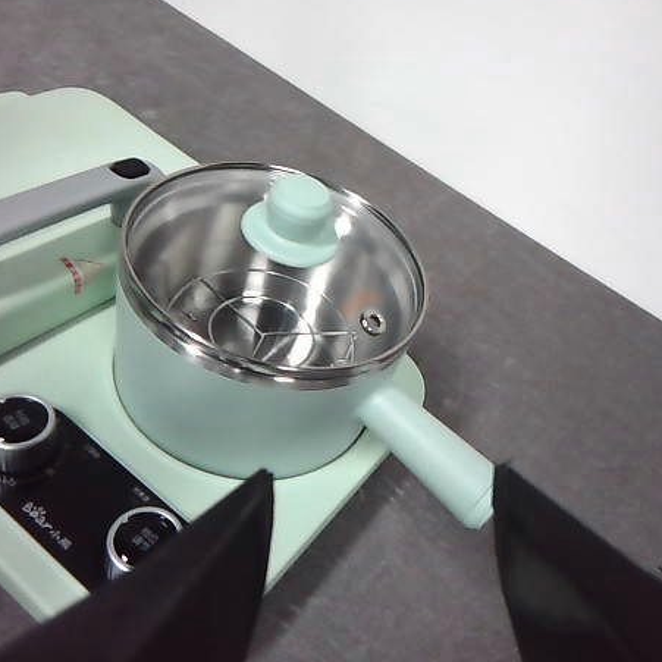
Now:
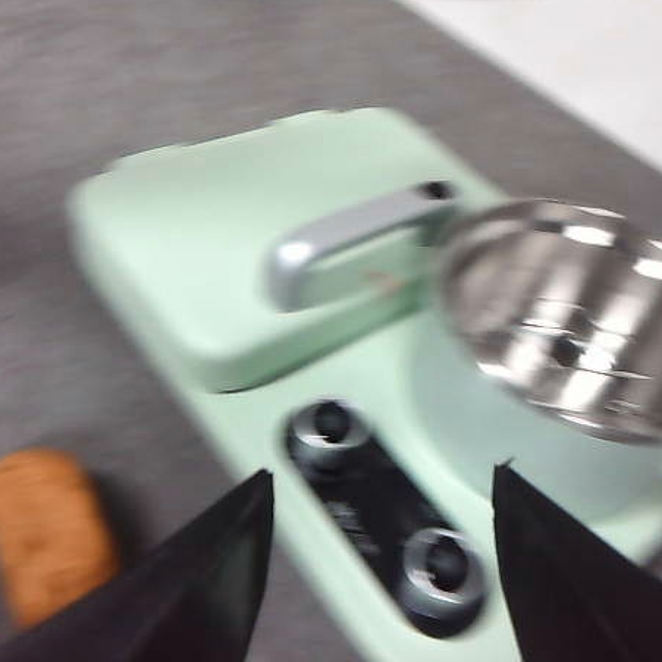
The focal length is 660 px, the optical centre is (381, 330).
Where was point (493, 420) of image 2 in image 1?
[184, 391]
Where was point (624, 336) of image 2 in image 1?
[323, 294]
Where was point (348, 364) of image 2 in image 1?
[47, 357]
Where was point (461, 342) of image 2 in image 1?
[140, 318]
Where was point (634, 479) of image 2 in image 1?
[329, 428]
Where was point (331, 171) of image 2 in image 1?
[18, 154]
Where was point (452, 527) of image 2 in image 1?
[162, 505]
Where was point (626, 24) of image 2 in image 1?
[344, 7]
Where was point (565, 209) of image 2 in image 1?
[255, 181]
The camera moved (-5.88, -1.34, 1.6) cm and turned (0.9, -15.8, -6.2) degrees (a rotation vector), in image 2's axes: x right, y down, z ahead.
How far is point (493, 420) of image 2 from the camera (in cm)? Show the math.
In image 1: (184, 391)
Lens distortion: small
With the camera's turn undone = (184, 391) rotated by (-0.9, 15.8, 6.2) degrees = (365, 388)
Shift in x = 365 - 493 = -128 px
Pixels from centre = 365 - 381 = -16 px
Depth = (focal length * move right - pixels from centre * move ahead) / shift = (660 * (-5.88) - (-16) * 1.6) / (-128) = (-3880.8 - (-25.6)) / (-128) = -3855.2 / (-128) = 30.1 cm
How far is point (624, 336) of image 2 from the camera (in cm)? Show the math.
In image 1: (323, 294)
Lens distortion: small
With the camera's turn undone = (323, 294) rotated by (-0.9, 15.8, 6.2) degrees = (510, 308)
Shift in x = 510 - 624 = -114 px
Pixels from centre = 510 - 381 = 129 px
Depth = (focal length * move right - pixels from centre * move ahead) / shift = (660 * (-5.88) - 129 * 1.6) / (-114) = (-3880.8 - 206.4) / (-114) = -4087.2 / (-114) = 35.9 cm
